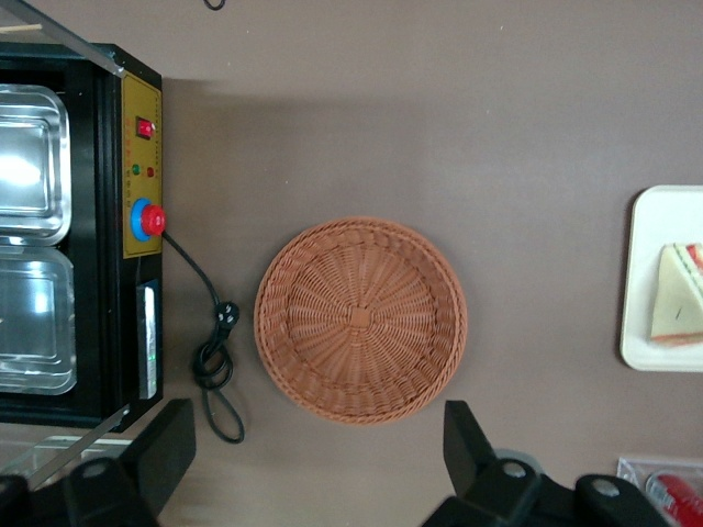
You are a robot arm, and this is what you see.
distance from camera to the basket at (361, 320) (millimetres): 621
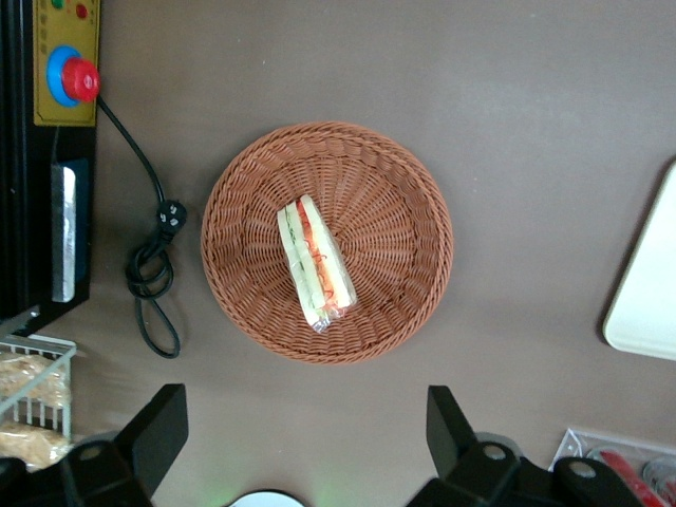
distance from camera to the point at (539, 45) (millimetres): 453
